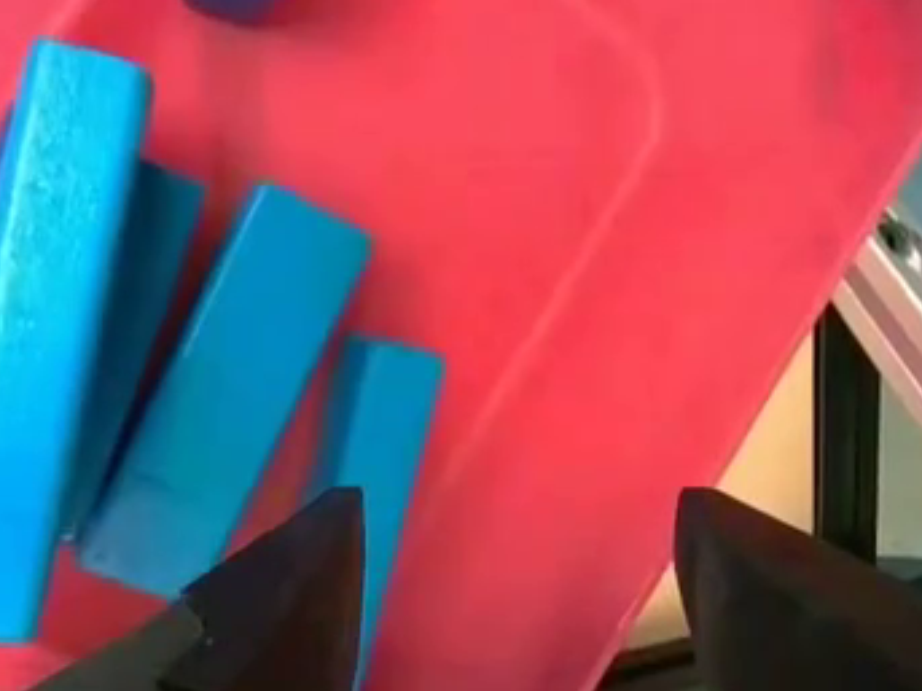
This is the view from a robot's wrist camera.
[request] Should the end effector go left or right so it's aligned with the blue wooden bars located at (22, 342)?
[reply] Pretty sure it's left.
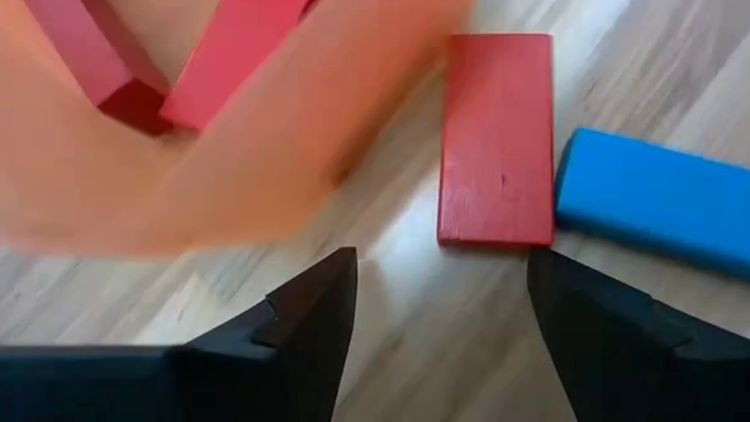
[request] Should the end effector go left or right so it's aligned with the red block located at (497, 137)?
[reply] Pretty sure it's right.
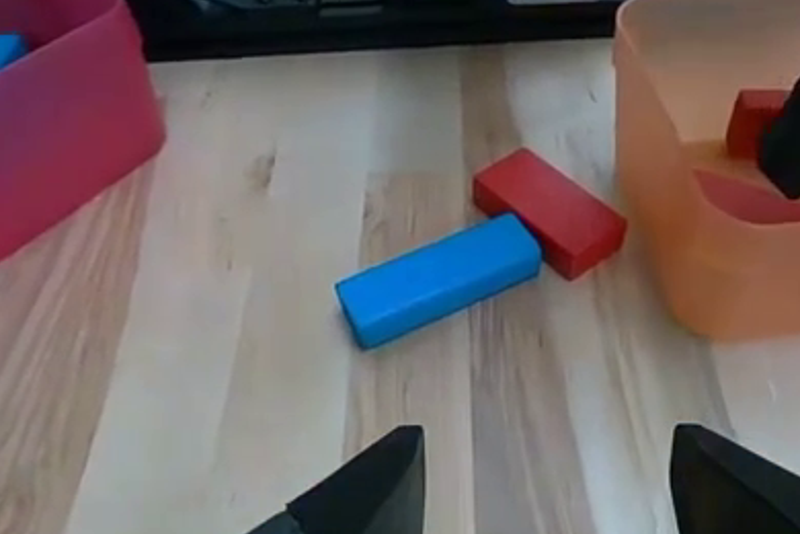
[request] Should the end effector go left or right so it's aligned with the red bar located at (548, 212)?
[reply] Pretty sure it's right.
